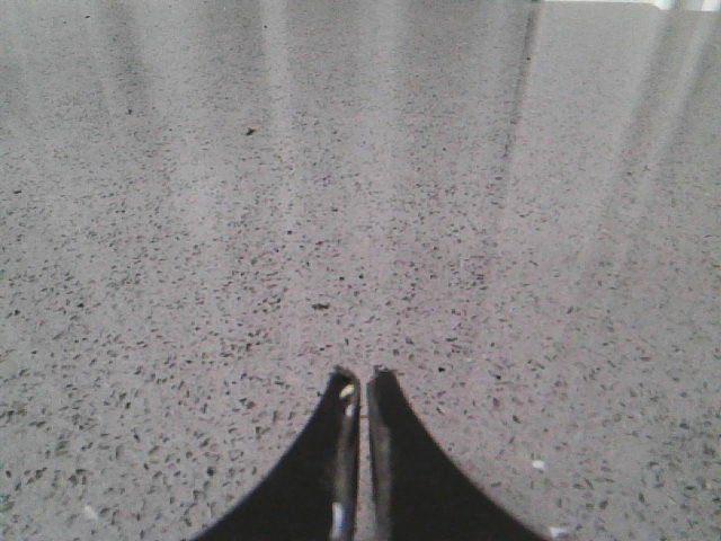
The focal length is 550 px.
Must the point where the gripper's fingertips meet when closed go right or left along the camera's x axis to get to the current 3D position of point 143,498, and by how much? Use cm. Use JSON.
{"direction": "left", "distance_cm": 5.6}

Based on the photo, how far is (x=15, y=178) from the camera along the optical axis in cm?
26.3

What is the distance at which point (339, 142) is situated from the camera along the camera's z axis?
0.304 meters

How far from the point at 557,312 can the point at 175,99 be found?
267 millimetres

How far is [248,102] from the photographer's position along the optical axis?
1.132 feet

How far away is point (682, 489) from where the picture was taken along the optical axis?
14.4cm

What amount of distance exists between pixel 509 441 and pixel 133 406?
108 mm

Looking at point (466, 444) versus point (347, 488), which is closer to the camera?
point (347, 488)

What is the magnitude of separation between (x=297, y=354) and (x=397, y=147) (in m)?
0.157

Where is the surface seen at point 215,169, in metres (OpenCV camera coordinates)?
(-0.074, -0.044, 0.275)

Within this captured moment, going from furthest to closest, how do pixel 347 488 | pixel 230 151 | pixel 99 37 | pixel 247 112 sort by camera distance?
1. pixel 99 37
2. pixel 247 112
3. pixel 230 151
4. pixel 347 488

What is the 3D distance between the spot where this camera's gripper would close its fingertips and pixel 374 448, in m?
0.023

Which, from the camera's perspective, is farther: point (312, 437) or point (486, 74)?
point (486, 74)

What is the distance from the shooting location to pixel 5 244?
0.728ft

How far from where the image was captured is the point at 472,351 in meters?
0.181

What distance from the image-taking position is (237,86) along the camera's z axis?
368 millimetres

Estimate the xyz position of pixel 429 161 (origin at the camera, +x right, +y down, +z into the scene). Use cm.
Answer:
(3.4, -5.1, 28.7)

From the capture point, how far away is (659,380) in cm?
17.3

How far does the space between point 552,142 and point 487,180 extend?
6.3cm

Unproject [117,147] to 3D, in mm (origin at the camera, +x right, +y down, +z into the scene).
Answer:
(-130, -59, 292)

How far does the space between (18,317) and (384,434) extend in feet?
0.520

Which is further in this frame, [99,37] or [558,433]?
[99,37]

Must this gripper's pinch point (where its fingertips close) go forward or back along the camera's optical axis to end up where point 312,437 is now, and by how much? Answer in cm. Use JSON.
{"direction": "back", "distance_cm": 3.0}

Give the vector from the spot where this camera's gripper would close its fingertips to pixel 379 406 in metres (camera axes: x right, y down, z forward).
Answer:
(0.002, -0.006, -0.020)

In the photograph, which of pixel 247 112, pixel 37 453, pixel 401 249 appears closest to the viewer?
pixel 37 453

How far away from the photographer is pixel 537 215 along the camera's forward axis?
24.8 centimetres

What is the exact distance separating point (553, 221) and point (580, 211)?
0.017 m
